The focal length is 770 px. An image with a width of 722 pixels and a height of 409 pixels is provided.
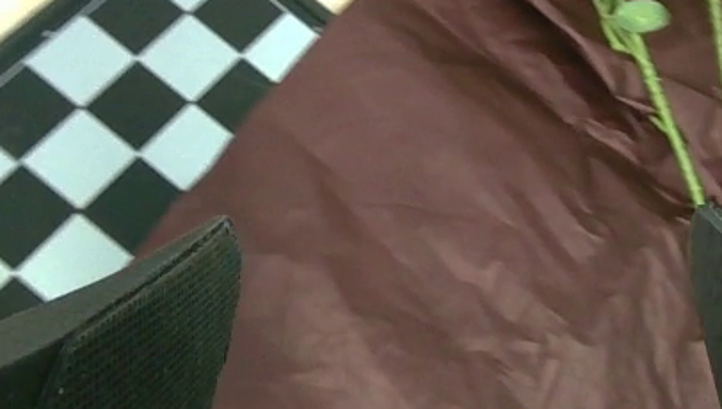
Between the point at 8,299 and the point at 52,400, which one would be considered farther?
the point at 8,299

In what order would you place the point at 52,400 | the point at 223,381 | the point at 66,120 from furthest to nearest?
the point at 66,120
the point at 223,381
the point at 52,400

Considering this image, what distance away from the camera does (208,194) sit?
38.1 centimetres

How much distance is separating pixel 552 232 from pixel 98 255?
0.22 m

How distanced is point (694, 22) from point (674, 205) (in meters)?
0.12

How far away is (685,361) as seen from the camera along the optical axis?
0.40 meters

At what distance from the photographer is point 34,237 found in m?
0.37

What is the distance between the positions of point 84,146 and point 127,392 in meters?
0.30

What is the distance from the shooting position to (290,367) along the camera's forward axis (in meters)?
0.36

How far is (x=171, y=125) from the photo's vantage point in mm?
390

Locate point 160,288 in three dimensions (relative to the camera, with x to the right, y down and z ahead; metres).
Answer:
(-0.027, 0.011, 0.115)

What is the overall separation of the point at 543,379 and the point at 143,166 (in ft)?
0.71

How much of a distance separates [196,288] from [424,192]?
27.0cm

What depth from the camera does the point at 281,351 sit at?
0.36 metres

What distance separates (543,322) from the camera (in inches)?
14.94

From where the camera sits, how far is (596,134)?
437 mm

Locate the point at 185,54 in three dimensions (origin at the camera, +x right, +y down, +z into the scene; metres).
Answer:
(-0.087, -0.077, 0.401)

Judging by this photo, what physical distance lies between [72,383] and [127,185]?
0.984ft

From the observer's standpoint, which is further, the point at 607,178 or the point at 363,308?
the point at 607,178

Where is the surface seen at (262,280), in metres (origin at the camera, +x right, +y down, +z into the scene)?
(-0.044, 0.034, 0.370)

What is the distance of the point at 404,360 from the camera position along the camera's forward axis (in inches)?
14.36

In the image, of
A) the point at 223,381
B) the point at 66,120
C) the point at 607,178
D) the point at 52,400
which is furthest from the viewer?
the point at 607,178

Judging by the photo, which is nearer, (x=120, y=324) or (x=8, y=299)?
(x=120, y=324)
